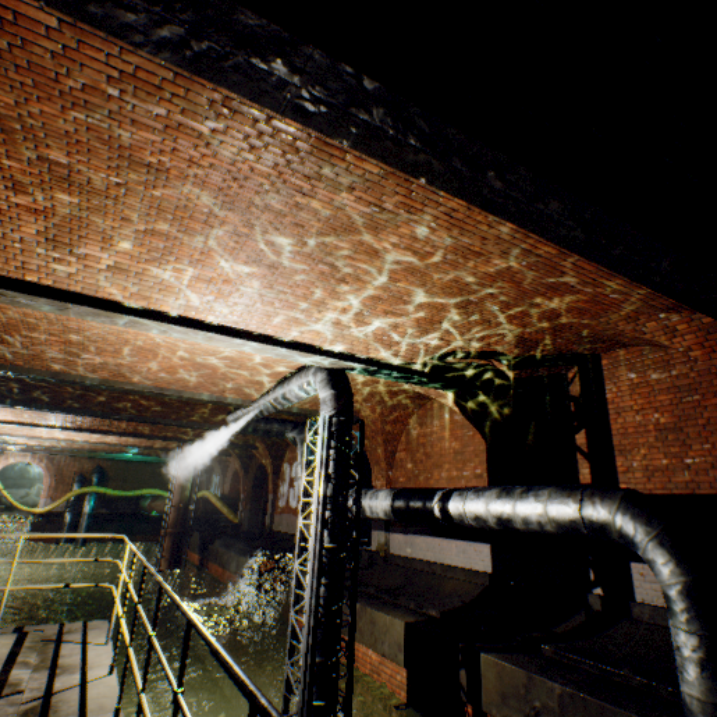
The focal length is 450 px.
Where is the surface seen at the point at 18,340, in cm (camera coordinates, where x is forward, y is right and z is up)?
(888, -655, 37)

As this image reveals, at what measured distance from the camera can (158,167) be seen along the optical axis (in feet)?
13.3

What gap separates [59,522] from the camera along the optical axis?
105ft

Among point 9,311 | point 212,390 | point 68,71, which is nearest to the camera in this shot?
point 68,71

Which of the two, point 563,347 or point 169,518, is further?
point 169,518

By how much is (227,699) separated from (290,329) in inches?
579

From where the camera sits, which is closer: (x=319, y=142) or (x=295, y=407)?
(x=319, y=142)

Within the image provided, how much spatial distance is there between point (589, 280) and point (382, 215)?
2.69m

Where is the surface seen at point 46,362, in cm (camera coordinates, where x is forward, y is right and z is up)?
(969, -656, -6)

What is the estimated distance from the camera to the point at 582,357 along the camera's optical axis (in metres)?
8.33

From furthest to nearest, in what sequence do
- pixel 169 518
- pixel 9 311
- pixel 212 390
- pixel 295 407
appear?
pixel 169 518
pixel 295 407
pixel 212 390
pixel 9 311

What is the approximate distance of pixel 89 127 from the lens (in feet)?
11.8

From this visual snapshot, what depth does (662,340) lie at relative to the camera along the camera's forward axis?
622 centimetres

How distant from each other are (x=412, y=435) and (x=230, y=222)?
9446 millimetres

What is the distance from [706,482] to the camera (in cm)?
640

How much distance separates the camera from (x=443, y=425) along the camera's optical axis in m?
11.9

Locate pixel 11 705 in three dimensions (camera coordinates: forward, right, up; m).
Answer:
(4.36, -3.17, -3.16)

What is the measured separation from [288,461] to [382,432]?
9.38m

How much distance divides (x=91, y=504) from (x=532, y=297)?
3320 cm

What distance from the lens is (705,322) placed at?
18.7 ft

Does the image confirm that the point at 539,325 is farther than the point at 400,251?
Yes

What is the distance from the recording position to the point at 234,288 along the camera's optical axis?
6126mm

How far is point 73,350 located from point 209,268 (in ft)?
17.7
